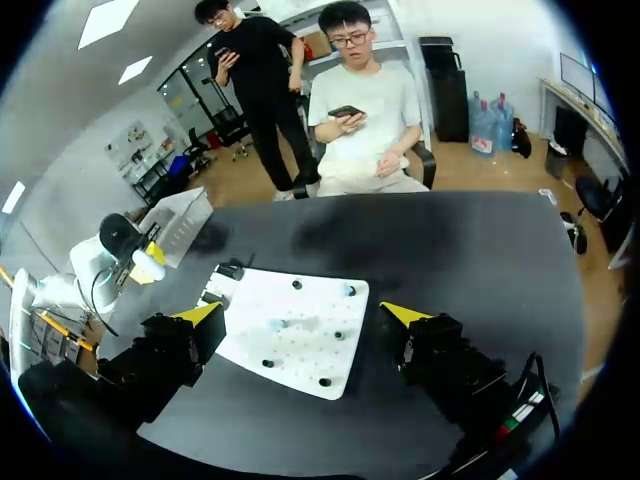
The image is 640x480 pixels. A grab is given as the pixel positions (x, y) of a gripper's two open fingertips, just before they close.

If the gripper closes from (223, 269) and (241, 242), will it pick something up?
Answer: No

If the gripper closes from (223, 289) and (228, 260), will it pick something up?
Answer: Yes

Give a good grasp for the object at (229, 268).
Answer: [[227, 284], [239, 263]]

